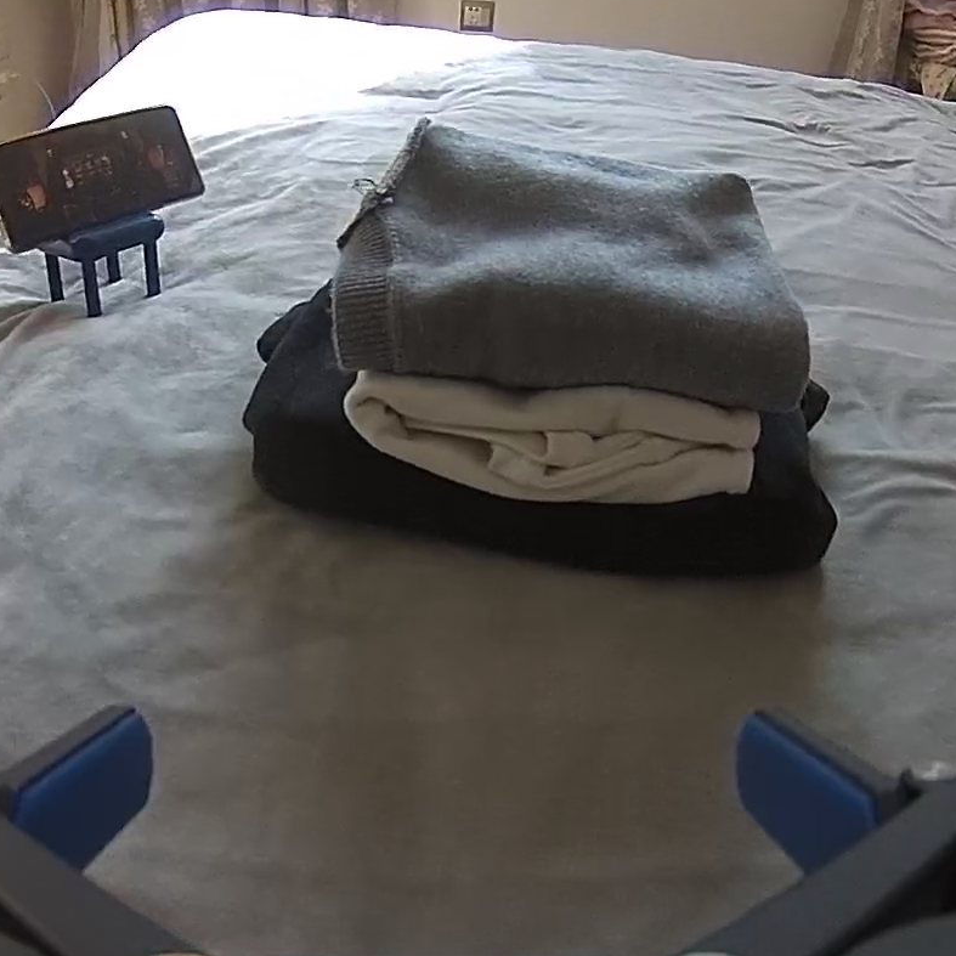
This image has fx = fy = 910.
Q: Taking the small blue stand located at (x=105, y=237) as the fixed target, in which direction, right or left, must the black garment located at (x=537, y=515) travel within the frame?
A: Left.
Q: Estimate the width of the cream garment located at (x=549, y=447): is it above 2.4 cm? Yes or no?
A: Yes.
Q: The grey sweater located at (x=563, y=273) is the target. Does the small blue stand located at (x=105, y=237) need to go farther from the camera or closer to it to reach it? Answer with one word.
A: Closer.
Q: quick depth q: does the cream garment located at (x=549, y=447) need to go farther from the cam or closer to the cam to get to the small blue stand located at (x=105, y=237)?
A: Farther.
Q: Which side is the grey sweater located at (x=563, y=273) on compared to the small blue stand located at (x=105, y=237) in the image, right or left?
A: Right.
